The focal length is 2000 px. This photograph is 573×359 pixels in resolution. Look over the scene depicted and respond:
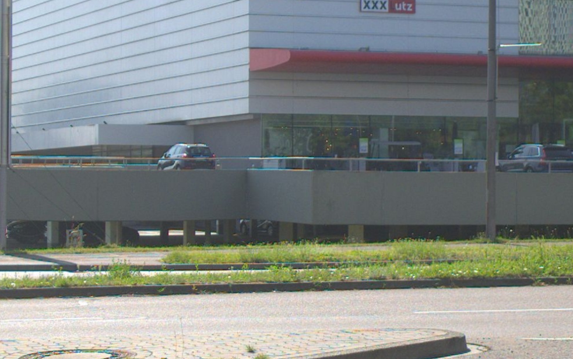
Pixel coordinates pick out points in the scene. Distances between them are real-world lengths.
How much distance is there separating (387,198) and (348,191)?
1.04m

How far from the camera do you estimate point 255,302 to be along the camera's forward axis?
2027cm

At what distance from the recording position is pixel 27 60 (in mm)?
40978

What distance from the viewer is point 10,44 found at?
41.6 metres

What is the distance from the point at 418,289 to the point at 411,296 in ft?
3.52

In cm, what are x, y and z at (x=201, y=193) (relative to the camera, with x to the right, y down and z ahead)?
(-217, 35, 5098)

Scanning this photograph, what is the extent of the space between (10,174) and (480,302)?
30686 millimetres

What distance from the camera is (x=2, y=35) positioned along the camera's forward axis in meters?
42.6

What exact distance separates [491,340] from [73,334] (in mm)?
3374

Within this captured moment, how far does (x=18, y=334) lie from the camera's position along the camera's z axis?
1606 cm

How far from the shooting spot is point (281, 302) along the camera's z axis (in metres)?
20.3

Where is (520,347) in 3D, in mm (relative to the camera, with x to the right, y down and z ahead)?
(1746, 1246, 14952)

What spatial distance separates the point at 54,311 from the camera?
1910 centimetres

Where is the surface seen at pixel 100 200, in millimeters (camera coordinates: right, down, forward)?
(-4665, 520, 50023)

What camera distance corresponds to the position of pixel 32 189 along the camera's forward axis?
4965 cm

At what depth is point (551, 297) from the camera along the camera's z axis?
836 inches
